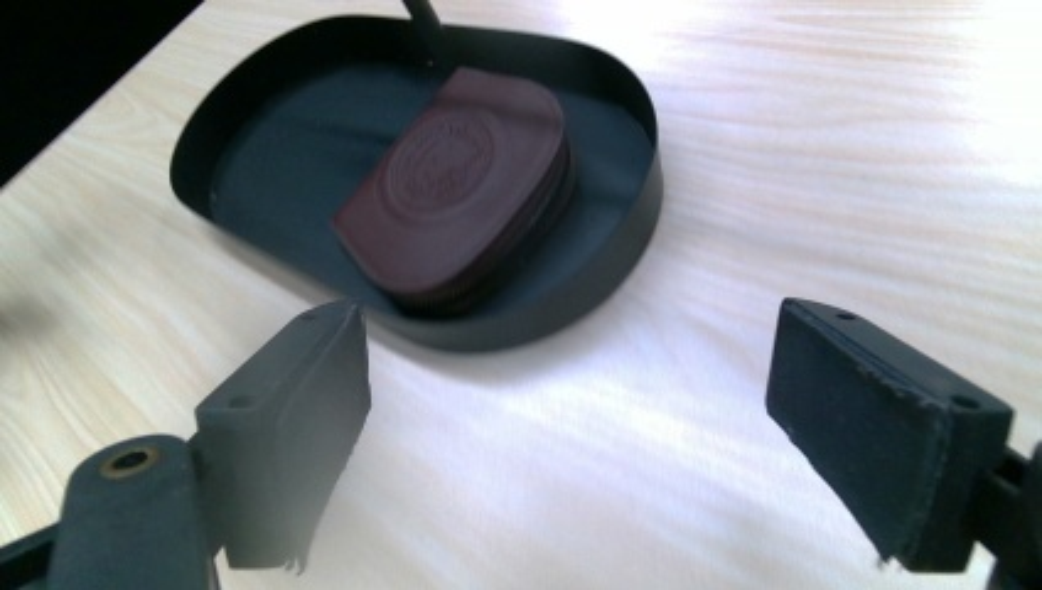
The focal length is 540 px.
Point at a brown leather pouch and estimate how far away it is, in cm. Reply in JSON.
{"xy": [460, 195], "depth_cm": 21.5}
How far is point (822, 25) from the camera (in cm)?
24.2
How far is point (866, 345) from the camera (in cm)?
7.8
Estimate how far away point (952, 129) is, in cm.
19.7
